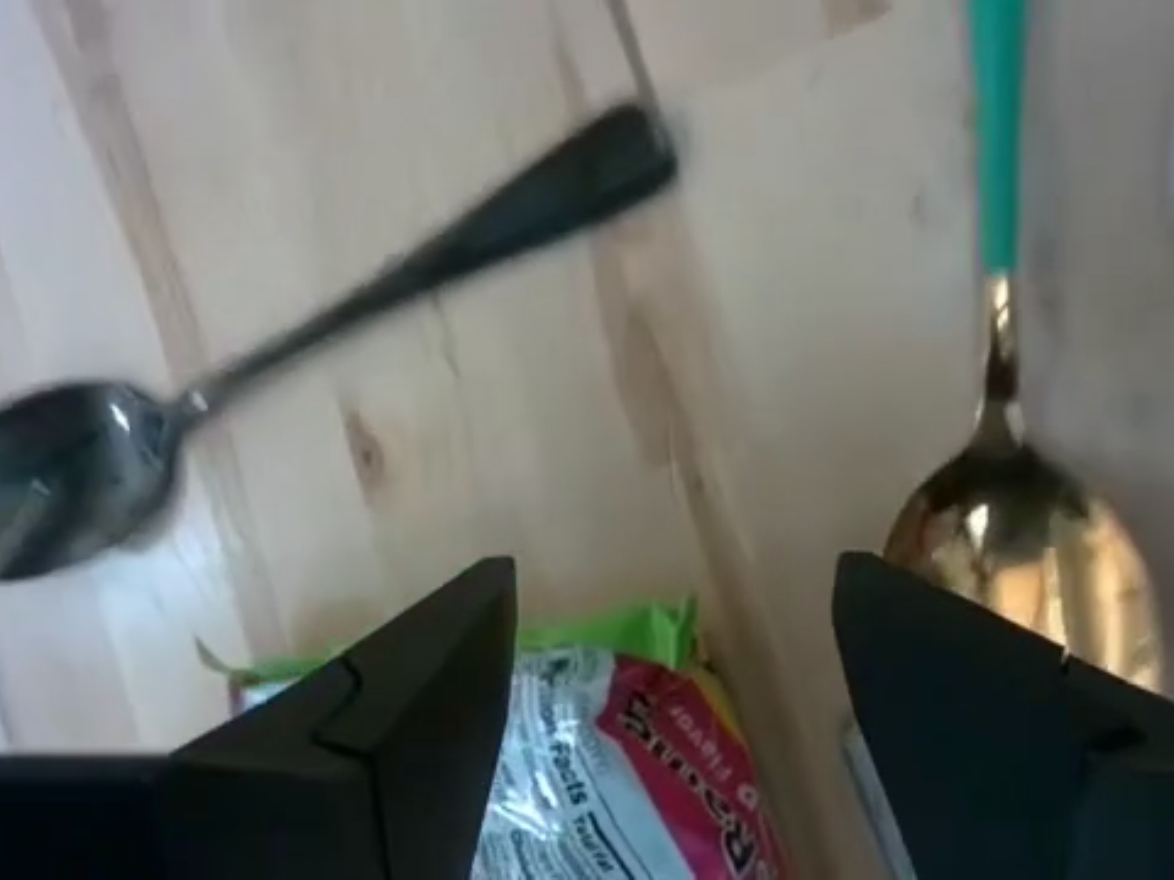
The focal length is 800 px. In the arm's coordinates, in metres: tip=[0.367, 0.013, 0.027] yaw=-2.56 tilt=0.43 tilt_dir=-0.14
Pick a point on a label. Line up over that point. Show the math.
Label: at (600, 737)
Going straight down, the gripper lands at: (734, 532)
Gap right in the image ≈ -0.013 m
Gap up in the image ≈ -0.026 m
Image right, in the arm's axes = (cos(yaw), sin(yaw)) = (cos(-2.56), sin(-2.56)) = (-0.836, -0.549)
Image up, in the arm's axes = (-sin(yaw), cos(yaw)) = (0.549, -0.836)
Move = gap right · image right + gap up · image up = -0.013 · (-0.836, -0.549) + (-0.026) · (0.549, -0.836) = (-0.003, 0.029) m
Target = tip + move = (0.367, 0.013) + (-0.003, 0.029) = (0.364, 0.042) m
Distance to move = √((-0.003)² + 0.029²) = 0.029 m
Already lined up (within 0.02 m)? 0.029 ≥ 0.02, so no
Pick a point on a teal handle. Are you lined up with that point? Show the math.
Teal handle: at (1016, 524)
Going straight down, the gripper lands at: (734, 532)
Gap right in the image ≈ 0.046 m
Gap up in the image ≈ 0.007 m
Image right, in the arm's axes = (cos(yaw), sin(yaw)) = (cos(-2.56), sin(-2.56)) = (-0.836, -0.549)
Image up, in the arm's axes = (-sin(yaw), cos(yaw)) = (0.549, -0.836)
Move = gap right · image right + gap up · image up = 0.046 · (-0.836, -0.549) + 0.007 · (0.549, -0.836) = (-0.035, -0.031) m
Target = tip + move = (0.367, 0.013) + (-0.035, -0.031) = (0.332, -0.018) m
Distance to move = √((-0.035)² + (-0.031)²) = 0.047 m
Lined up (within 0.02 m)? 0.047 ≥ 0.02, so no
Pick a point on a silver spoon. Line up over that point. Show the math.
Silver spoon: at (40, 477)
Going straight down, the gripper lands at: (734, 532)
Gap right in the image ≈ -0.151 m
Gap up in the image ≈ 0.008 m
Image right, in the arm's axes = (cos(yaw), sin(yaw)) = (cos(-2.56), sin(-2.56)) = (-0.836, -0.549)
Image up, in the arm's axes = (-sin(yaw), cos(yaw)) = (0.549, -0.836)
Move = gap right · image right + gap up · image up = -0.151 · (-0.836, -0.549) + 0.008 · (0.549, -0.836) = (0.131, 0.076) m
Target = tip + move = (0.367, 0.013) + (0.131, 0.076) = (0.498, 0.089) m
Distance to move = √(0.131² + 0.076²) = 0.151 m
Already lined up (within 0.02 m)? 0.151 ≥ 0.02, so no
